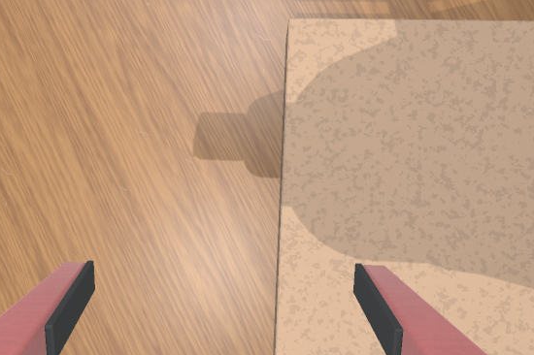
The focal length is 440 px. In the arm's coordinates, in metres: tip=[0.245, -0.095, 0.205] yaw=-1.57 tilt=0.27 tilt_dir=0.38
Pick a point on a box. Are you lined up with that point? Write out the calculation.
Box: pixel (406, 183)
Going straight down, the gripper lands at: (247, 217)
Error right in the image: about 0.080 m
Error up in the image: about 0.025 m
Image right, in the arm's axes = (cos(yaw), sin(yaw)) = (cos(-1.57), sin(-1.57)) = (0.001, -1.000)
Image up, in the arm's axes = (-sin(yaw), cos(yaw)) = (1.000, 0.001)
Move = error right * image right + error up * image up = 0.080 * (0.001, -1.000) + 0.025 * (1.000, 0.001) = (0.025, -0.080) m
Target = tip + move = (0.245, -0.095) + (0.025, -0.080) = (0.270, -0.175) m
Length of the move = sqrt(0.025^2 + (-0.080)^2) = 0.084 m
Lined up (within 0.02 m)? 0.084 >= 0.02, so no
